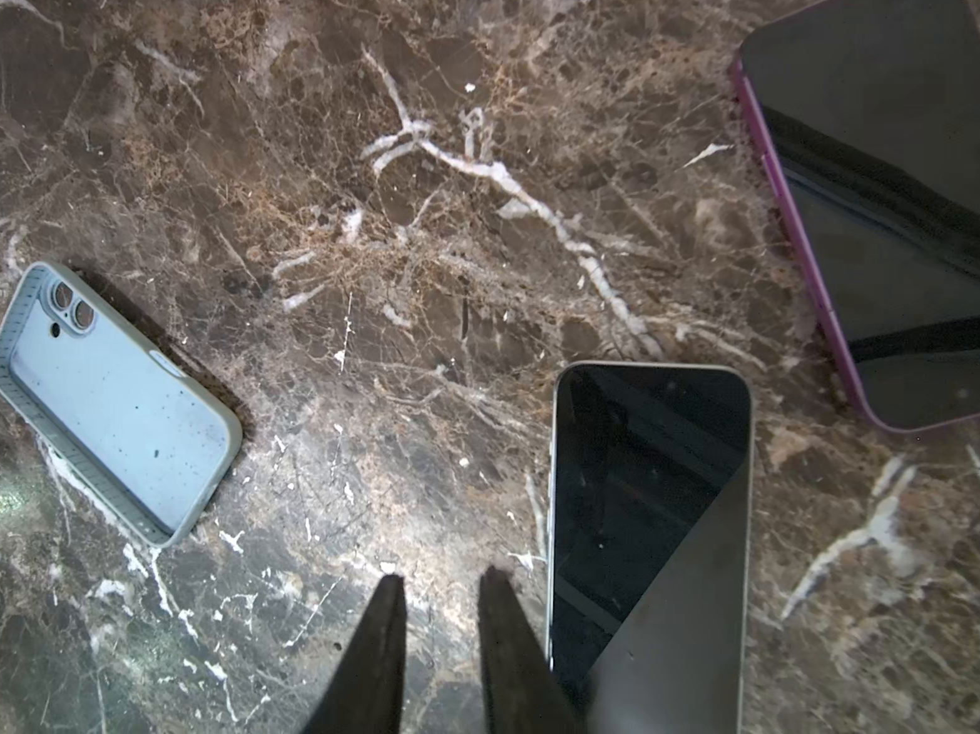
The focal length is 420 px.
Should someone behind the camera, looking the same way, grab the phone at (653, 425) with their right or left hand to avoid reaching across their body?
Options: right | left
right
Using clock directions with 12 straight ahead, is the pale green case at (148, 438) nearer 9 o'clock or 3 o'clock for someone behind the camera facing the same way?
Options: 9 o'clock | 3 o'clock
9 o'clock
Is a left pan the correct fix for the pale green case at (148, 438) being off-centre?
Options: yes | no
yes
